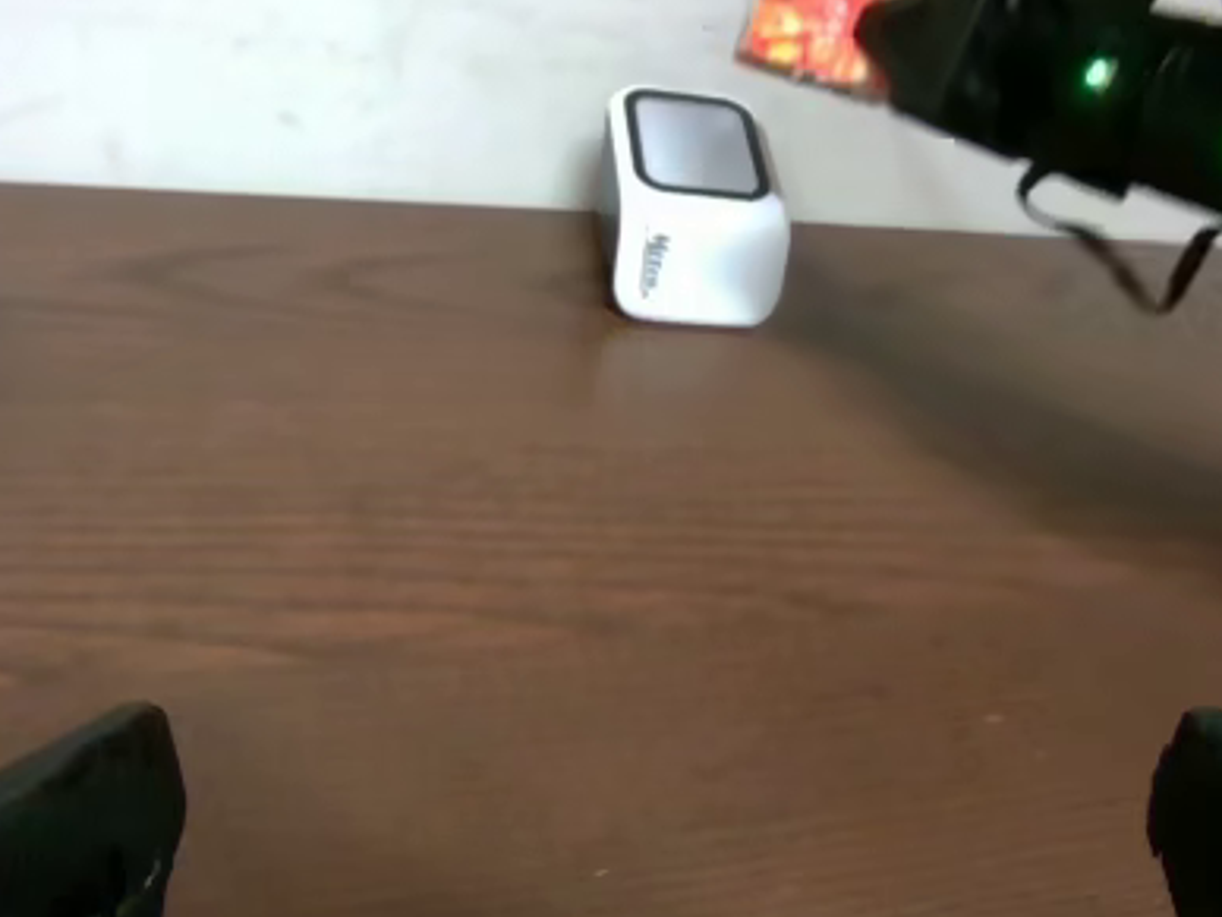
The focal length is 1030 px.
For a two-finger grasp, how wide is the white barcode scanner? 9.1 centimetres
